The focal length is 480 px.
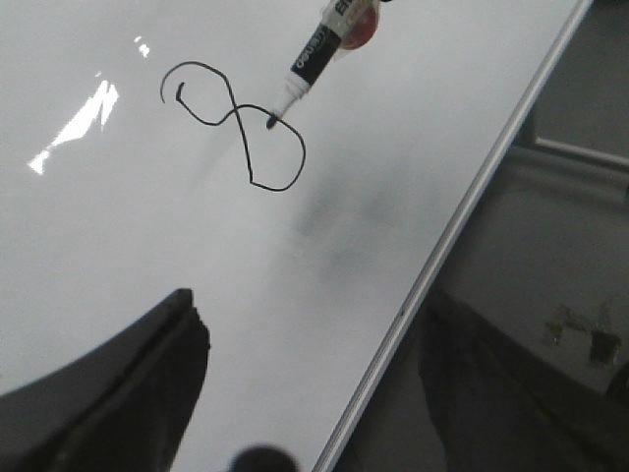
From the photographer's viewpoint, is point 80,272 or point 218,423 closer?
point 80,272

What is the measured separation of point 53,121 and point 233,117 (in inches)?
4.74

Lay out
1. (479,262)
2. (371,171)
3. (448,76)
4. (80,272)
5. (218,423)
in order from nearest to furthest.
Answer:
(80,272) → (218,423) → (371,171) → (448,76) → (479,262)

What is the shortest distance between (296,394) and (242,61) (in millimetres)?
271

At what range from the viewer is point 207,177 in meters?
0.360

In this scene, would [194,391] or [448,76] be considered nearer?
[194,391]

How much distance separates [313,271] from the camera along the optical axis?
15.98 inches

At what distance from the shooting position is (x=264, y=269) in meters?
0.384

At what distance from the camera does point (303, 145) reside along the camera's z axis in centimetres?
39.8

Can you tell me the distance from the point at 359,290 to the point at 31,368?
9.92 inches

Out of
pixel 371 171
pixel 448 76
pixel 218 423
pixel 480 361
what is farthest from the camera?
pixel 448 76

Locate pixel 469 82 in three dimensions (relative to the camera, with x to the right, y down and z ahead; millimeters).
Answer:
(153, -132, 483)

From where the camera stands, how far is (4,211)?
0.977 ft

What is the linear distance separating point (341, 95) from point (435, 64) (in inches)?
4.38

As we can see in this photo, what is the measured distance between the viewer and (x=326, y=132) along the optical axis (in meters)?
0.408

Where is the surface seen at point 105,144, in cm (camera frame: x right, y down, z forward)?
(-14.1, -4.7, 32.6)

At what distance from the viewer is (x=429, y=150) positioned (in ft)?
1.517

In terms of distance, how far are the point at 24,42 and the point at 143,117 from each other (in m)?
0.081

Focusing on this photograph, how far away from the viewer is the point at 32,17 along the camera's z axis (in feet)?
0.998

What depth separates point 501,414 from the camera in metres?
0.078

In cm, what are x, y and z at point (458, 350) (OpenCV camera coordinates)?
(2.8, 2.7, 9.5)

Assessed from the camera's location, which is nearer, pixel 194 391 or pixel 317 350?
pixel 194 391

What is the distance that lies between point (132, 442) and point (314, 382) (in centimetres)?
35.1
